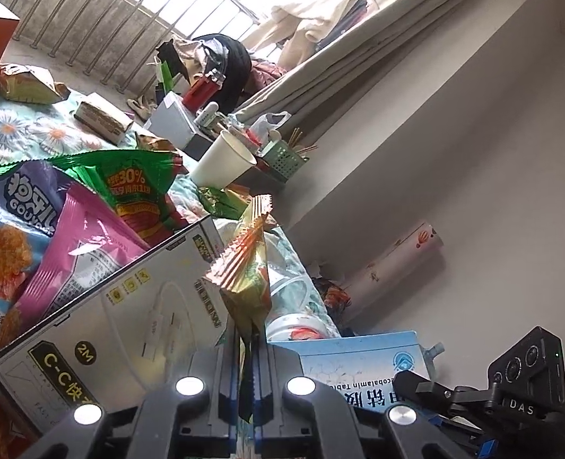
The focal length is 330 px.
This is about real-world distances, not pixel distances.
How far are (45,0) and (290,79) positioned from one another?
164.8cm

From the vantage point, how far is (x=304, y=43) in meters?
1.884

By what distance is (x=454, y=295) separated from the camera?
5.269ft

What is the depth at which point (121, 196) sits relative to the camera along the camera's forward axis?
0.805ft

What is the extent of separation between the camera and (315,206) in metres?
1.534

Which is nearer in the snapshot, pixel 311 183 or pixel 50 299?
pixel 50 299

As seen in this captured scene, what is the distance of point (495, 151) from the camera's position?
1637mm

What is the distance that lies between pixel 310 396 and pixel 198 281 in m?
0.158

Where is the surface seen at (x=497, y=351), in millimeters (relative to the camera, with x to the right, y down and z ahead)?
(1179, 626, 1383)

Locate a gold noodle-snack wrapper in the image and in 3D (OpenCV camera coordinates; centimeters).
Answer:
(247, 272), at (-1.1, 1.4, 10.5)

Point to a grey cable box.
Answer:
[117, 325]

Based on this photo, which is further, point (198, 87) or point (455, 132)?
point (455, 132)

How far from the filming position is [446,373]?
1499mm

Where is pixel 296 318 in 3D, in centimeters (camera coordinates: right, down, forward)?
(1.4, 8.3, 29.9)

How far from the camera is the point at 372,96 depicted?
1.505m

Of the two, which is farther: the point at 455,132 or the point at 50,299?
the point at 455,132

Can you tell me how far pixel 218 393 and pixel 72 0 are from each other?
2.327m

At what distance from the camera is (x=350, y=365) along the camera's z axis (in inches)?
8.60

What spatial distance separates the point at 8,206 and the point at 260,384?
0.150 metres
